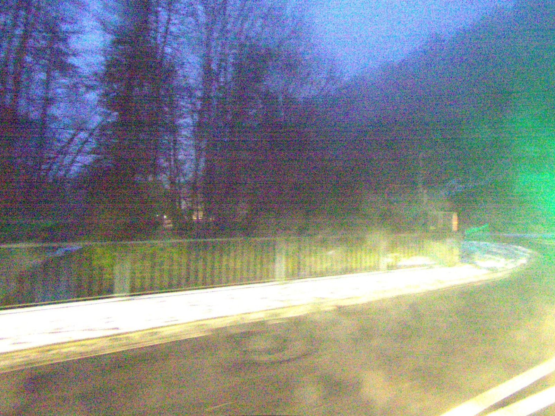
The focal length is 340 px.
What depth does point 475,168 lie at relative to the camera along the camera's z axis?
2167 inches

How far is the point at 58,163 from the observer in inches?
1190

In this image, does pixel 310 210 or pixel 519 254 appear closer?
pixel 519 254

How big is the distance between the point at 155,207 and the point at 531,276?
11.2 m

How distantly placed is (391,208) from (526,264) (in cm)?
877

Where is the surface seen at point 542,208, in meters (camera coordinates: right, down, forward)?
(34.92, 0.08, 46.04)

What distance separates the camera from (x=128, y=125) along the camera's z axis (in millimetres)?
15830

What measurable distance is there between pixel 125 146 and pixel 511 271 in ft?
51.1

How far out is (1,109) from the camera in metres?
19.5

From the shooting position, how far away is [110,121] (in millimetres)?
15725

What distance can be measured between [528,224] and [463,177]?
40.7 feet

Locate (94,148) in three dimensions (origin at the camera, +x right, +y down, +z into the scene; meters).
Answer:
(-8.47, -2.66, 15.60)

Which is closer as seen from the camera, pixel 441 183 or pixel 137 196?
pixel 137 196

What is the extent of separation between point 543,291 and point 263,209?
1080 centimetres

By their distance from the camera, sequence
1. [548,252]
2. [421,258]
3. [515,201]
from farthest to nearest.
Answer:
[515,201]
[548,252]
[421,258]

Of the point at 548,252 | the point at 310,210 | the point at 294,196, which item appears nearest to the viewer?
the point at 548,252

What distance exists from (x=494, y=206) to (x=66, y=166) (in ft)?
174

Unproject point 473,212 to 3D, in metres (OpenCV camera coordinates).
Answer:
(29.06, 0.61, 51.53)

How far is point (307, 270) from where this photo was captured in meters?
12.5

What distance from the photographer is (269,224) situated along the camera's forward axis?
17880 millimetres

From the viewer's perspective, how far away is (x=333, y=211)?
66.7 feet

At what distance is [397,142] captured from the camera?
61.9 ft
